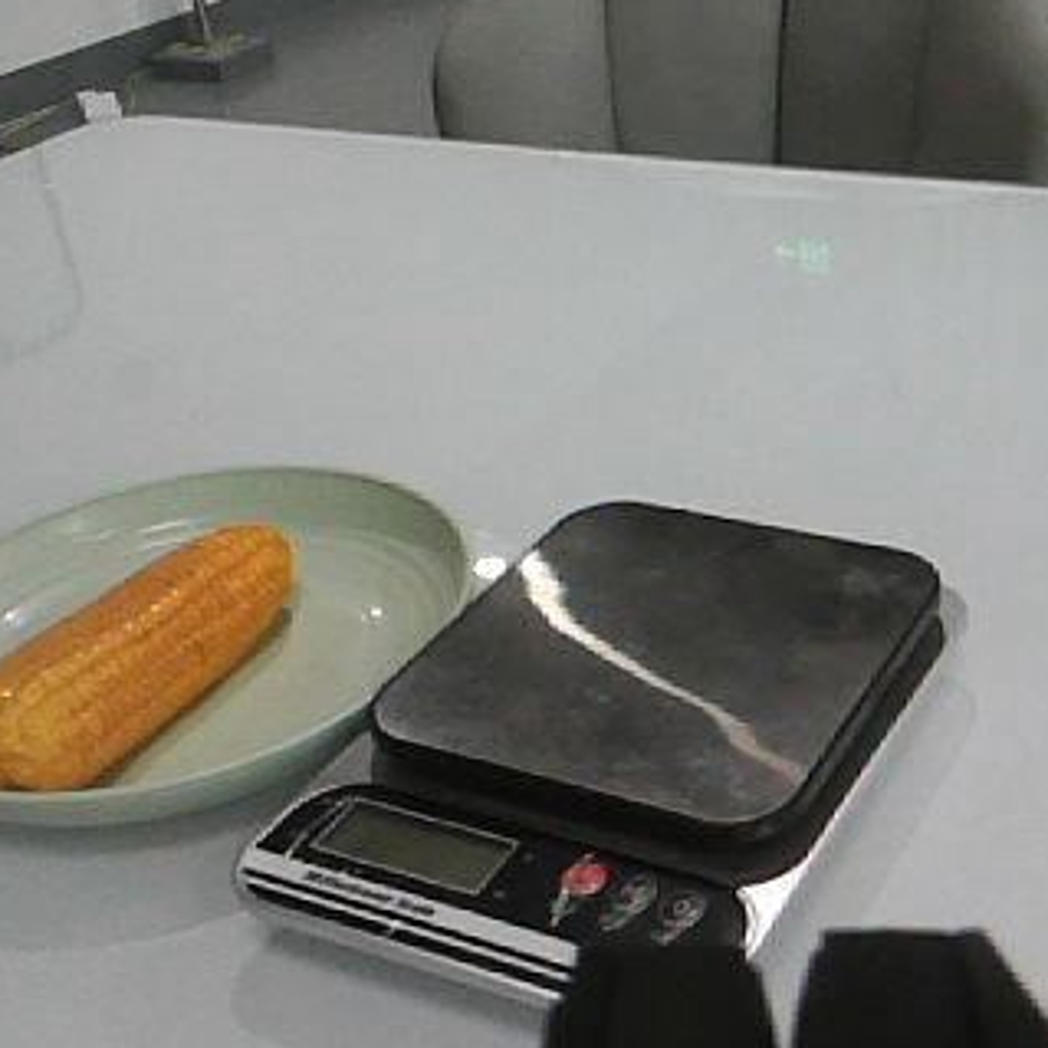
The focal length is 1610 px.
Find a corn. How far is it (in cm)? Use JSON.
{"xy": [87, 691], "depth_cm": 48.4}
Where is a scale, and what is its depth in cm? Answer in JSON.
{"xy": [619, 753], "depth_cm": 43.9}
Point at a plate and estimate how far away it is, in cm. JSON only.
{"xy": [379, 550], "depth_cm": 59.5}
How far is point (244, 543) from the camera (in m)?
0.54
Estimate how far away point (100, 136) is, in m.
1.12
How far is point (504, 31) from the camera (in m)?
1.22
